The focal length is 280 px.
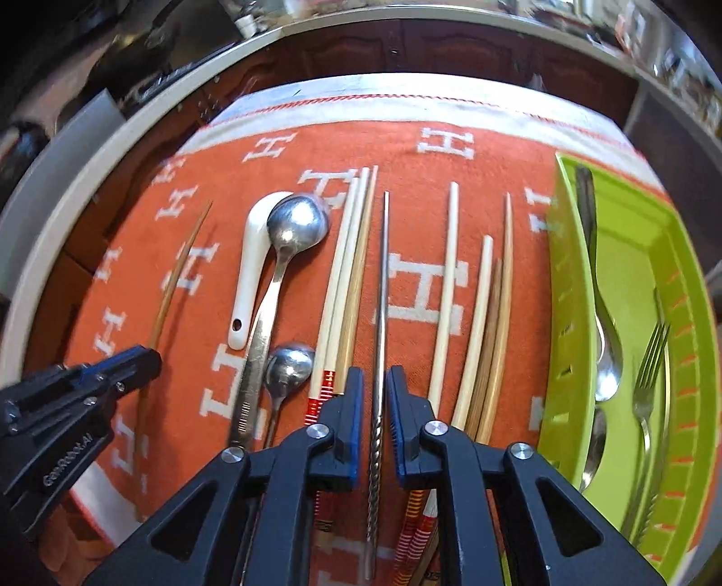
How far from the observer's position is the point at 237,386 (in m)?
0.135

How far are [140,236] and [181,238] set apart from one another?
0.283 feet

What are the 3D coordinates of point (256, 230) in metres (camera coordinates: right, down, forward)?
(-0.073, -0.050, 0.157)

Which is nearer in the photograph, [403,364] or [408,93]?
[403,364]

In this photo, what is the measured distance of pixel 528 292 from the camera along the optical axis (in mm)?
138

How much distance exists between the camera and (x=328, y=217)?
0.174 m

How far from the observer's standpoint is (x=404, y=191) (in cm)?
17.8

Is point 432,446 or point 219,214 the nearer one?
point 432,446

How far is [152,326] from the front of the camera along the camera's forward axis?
0.527 feet

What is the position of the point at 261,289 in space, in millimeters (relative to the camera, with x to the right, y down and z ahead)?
(-68, -13, 158)

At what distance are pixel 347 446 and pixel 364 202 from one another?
15.1 cm

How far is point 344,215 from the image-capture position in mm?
171

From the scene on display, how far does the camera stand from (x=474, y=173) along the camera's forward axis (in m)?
0.181

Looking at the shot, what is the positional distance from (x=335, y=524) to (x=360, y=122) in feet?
1.036

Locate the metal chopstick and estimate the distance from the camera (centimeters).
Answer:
(381,288), 14.7 centimeters

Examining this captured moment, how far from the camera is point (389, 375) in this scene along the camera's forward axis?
11.1 centimetres

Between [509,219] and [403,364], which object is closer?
[403,364]

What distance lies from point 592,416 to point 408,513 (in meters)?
0.085
